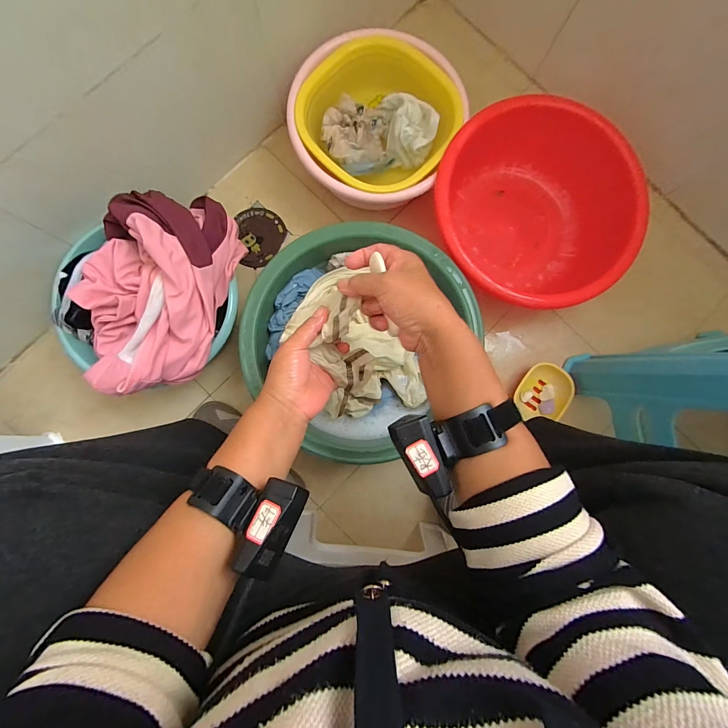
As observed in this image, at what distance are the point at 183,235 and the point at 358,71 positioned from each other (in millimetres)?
427

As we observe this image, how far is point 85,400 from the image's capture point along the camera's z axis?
640 mm

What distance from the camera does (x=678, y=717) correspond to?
0.486 feet

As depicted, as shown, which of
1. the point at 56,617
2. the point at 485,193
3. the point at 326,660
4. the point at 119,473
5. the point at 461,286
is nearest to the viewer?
the point at 326,660

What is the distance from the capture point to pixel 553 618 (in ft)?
0.683

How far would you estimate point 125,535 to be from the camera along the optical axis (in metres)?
0.269

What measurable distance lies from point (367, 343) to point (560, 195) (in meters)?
0.554

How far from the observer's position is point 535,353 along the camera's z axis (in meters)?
0.671

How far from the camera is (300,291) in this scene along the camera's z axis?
0.567 metres

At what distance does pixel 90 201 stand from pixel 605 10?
0.927 metres

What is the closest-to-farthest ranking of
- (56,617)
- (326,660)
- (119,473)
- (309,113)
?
(326,660) → (56,617) → (119,473) → (309,113)

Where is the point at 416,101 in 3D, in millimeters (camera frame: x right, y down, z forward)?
(93, -467, 591)

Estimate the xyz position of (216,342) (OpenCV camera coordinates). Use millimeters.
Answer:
(-237, -35, 534)

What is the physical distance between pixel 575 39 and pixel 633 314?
55.8 centimetres

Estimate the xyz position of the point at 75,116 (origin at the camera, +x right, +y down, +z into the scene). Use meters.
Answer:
(-0.372, -0.319, 0.428)

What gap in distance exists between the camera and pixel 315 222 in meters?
0.692

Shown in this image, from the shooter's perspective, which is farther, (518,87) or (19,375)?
(518,87)

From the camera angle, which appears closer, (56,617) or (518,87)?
(56,617)

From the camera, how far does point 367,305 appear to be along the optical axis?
342mm

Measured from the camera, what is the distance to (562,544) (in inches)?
9.02

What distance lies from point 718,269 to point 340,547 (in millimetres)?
967

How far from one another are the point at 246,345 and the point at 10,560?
1.112 feet

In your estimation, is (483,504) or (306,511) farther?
(306,511)
